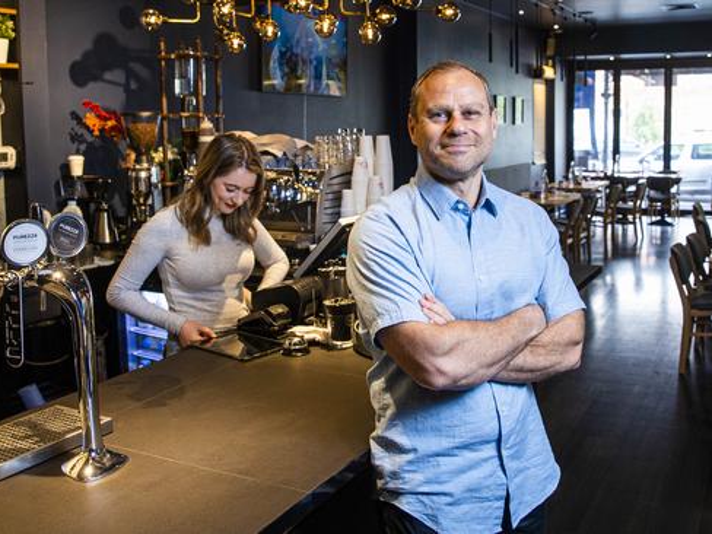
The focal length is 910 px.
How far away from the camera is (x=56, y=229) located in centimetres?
192

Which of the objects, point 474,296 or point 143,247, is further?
point 143,247

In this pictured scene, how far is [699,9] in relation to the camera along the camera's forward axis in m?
13.5

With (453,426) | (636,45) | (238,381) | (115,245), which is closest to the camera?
(453,426)

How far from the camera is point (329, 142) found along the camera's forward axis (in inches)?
195

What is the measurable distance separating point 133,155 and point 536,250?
4.35 m

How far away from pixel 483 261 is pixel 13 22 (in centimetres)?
443

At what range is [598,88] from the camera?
693 inches

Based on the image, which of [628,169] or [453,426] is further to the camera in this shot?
[628,169]

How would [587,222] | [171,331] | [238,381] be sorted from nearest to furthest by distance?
[238,381], [171,331], [587,222]

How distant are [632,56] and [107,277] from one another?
13.5 m

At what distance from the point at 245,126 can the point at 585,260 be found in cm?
556

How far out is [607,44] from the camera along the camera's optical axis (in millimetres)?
15791

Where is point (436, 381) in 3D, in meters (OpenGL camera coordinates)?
(0.16, -0.23, -1.79)

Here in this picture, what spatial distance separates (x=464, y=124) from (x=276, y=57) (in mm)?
6684

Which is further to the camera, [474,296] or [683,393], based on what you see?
[683,393]

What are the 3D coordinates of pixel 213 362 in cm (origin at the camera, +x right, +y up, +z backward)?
(-44, -30, -284)

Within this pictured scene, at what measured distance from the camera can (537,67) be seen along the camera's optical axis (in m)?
15.7

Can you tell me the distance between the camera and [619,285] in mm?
9775

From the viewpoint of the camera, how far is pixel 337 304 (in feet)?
9.91

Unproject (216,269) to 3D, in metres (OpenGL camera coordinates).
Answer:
(-0.53, -0.01, -3.45)

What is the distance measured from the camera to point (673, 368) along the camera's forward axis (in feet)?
20.9

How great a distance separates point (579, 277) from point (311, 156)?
6.13 feet
